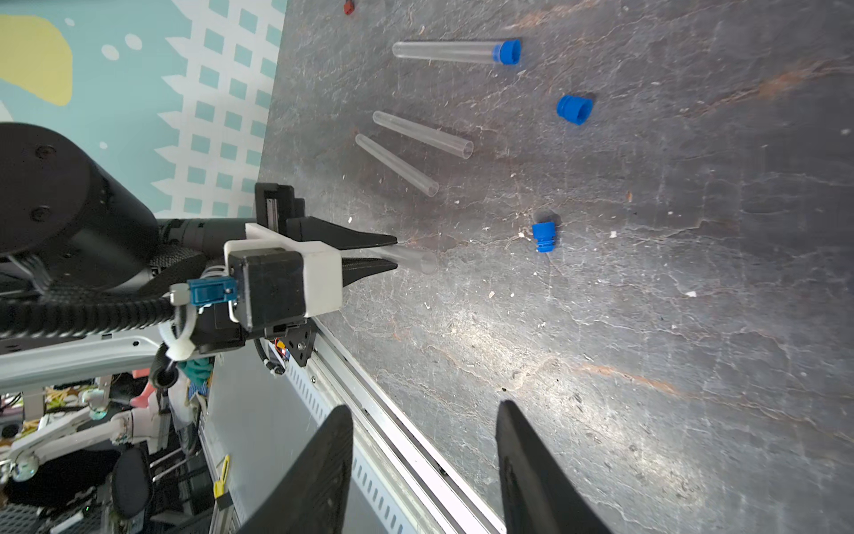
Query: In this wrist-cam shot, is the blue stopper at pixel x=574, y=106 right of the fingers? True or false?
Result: True
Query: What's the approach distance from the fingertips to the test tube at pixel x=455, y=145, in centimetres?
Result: 23.4 centimetres
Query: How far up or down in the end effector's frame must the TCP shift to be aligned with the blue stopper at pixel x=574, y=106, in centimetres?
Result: Up by 8.3 centimetres
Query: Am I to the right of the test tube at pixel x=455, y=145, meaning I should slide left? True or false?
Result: False
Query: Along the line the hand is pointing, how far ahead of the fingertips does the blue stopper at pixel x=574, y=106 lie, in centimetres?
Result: 17.0 centimetres
